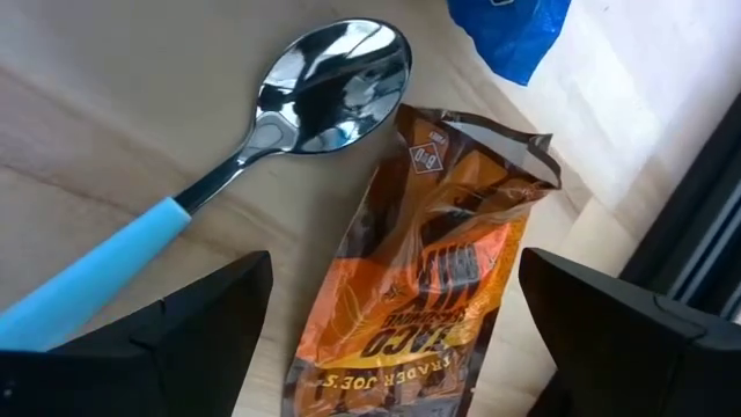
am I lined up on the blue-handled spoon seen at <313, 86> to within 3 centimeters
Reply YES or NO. NO
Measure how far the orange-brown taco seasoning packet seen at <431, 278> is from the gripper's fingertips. 8 millimeters
